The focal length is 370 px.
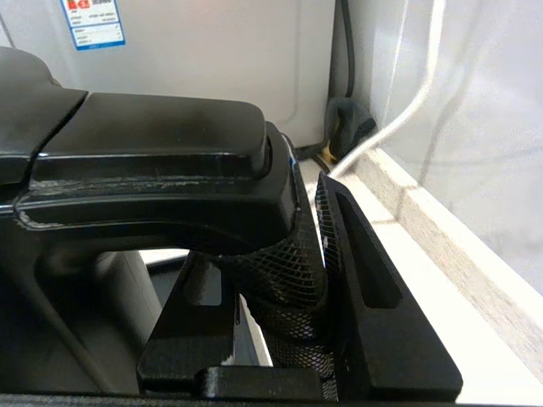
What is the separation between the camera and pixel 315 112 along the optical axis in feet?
1.450

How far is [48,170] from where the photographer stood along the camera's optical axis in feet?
0.193

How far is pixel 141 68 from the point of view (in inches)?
13.66

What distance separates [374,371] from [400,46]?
0.358 meters

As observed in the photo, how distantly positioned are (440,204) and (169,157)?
33.8cm

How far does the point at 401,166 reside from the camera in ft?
1.284

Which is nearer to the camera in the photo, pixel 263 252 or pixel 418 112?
pixel 263 252

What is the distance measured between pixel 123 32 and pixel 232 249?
0.329 metres

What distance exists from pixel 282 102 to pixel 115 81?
7.06 inches

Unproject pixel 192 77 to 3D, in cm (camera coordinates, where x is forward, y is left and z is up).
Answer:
(36.8, 8.1, 12.8)

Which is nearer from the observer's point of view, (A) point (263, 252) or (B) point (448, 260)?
(A) point (263, 252)

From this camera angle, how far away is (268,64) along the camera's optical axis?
38.6 centimetres

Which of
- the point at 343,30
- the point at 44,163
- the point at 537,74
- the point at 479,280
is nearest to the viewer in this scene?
the point at 44,163

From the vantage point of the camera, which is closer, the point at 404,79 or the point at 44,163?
the point at 44,163

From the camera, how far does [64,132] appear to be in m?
0.065

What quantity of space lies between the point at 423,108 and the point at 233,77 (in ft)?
0.621

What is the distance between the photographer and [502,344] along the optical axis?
285 millimetres

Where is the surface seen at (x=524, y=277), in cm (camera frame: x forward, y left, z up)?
(27.8, -18.6, -5.5)

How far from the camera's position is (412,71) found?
0.347 m

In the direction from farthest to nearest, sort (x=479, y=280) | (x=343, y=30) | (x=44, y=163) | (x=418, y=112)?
(x=343, y=30) → (x=418, y=112) → (x=479, y=280) → (x=44, y=163)

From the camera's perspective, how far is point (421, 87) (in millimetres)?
311

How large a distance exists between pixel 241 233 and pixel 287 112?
0.381m

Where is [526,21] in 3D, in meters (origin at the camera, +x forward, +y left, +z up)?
(0.241, -0.162, 0.116)
